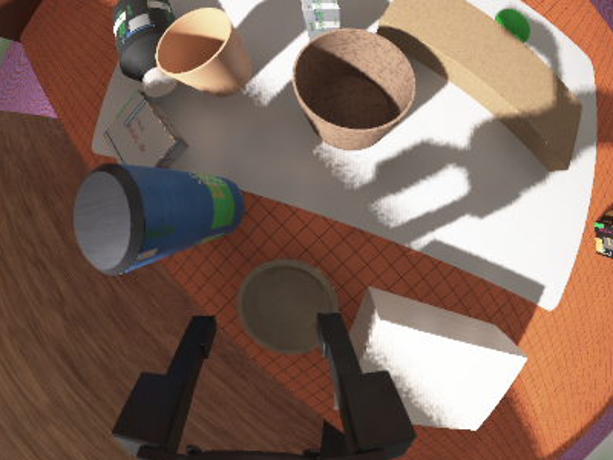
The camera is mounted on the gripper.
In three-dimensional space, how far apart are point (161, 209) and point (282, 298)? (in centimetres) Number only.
14.4

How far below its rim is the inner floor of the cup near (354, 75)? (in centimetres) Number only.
6.5

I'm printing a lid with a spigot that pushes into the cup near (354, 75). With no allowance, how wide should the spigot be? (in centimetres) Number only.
7.0

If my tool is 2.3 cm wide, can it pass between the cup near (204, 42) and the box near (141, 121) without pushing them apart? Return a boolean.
true

